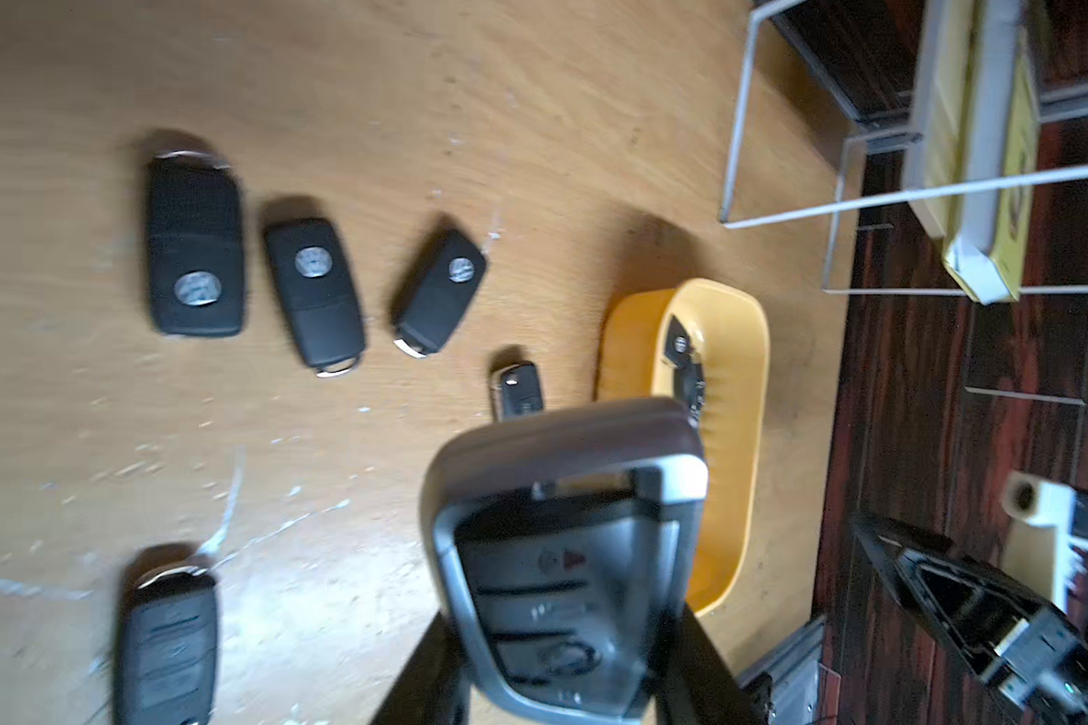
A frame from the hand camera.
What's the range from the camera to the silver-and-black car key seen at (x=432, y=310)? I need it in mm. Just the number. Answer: 256
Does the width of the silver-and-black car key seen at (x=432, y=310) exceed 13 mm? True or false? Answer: True.
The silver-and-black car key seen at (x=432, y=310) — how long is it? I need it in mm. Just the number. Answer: 69
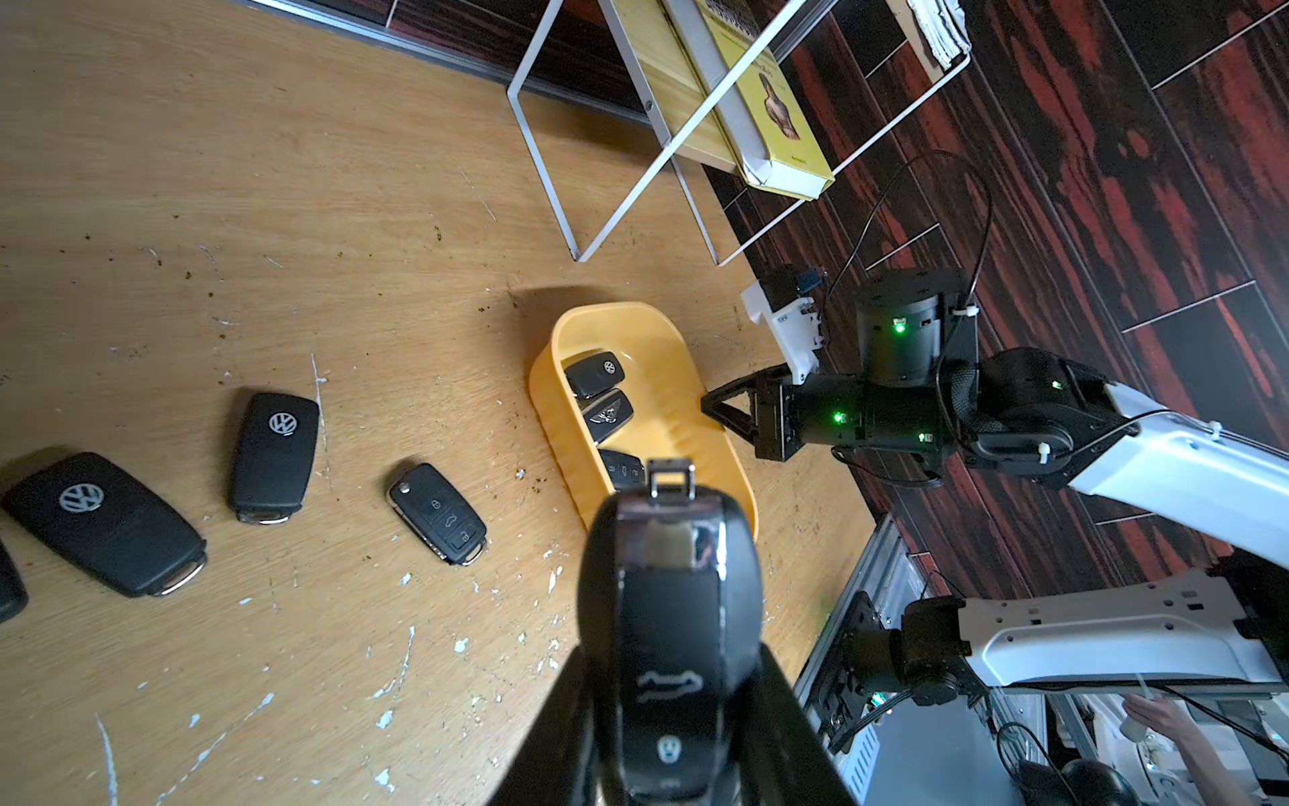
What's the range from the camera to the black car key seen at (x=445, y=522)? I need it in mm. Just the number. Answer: 294
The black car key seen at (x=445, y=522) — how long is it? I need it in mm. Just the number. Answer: 69
